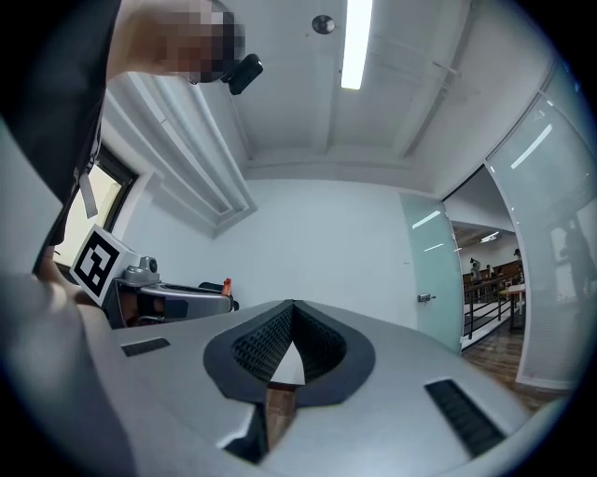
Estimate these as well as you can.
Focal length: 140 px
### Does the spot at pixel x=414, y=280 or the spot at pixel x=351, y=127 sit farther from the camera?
The spot at pixel x=351, y=127.

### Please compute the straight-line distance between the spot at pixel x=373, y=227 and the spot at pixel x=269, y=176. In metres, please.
About 1.62 meters, straight-line.

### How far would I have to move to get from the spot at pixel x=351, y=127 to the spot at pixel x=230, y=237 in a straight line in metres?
Around 2.37 meters.

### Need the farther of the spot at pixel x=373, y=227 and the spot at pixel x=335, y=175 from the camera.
I'd go with the spot at pixel x=335, y=175.

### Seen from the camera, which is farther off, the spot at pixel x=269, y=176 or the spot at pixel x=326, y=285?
The spot at pixel x=269, y=176.

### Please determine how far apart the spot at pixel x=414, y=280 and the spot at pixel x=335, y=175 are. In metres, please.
roughly 1.76 meters

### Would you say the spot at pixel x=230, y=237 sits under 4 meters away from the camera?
Yes.

